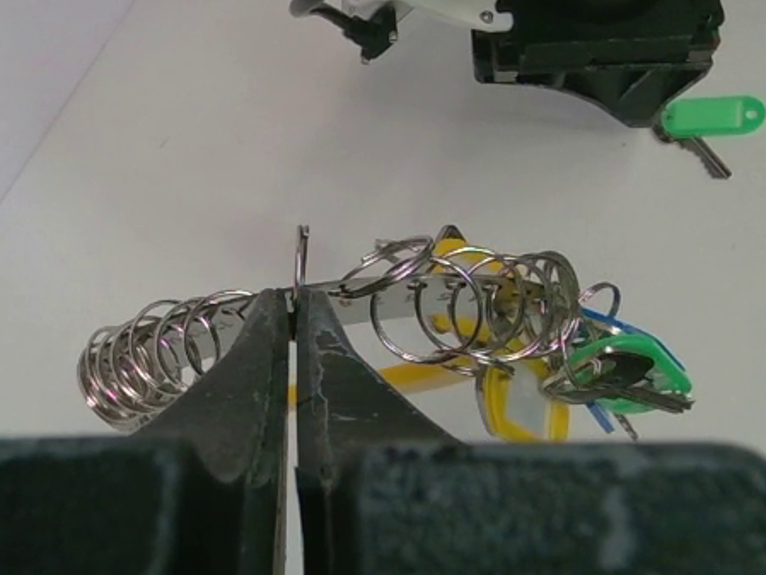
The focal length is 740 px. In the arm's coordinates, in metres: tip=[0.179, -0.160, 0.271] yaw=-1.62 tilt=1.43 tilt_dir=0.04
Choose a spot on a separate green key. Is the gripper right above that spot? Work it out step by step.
Separate green key: at (707, 115)
Going straight down, the gripper lands at: (598, 490)
Gap right in the picture ≈ 0.092 m
Gap up in the picture ≈ 0.176 m
Picture right, in the arm's axes = (cos(yaw), sin(yaw)) = (cos(-1.62), sin(-1.62)) = (-0.049, -0.999)
Picture up, in the arm's axes = (-sin(yaw), cos(yaw)) = (0.999, -0.049)
Move = gap right * picture right + gap up * picture up = 0.092 * (-0.049, -0.999) + 0.176 * (0.999, -0.049) = (0.171, -0.101) m
Target = tip + move = (0.179, -0.160) + (0.171, -0.101) = (0.350, -0.261) m
Distance to move = sqrt(0.171^2 + (-0.101)^2) = 0.199 m
Lined up (within 0.02 m)? 0.199 >= 0.02, so no
